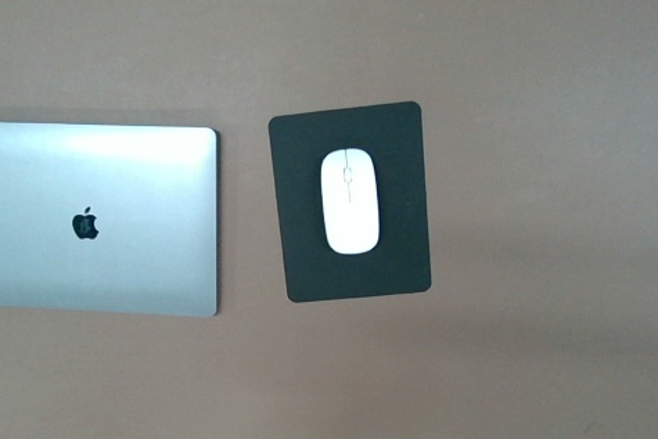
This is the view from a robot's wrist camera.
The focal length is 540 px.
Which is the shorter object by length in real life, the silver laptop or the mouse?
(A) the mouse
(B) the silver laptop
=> A
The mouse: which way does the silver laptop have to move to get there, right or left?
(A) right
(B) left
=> A
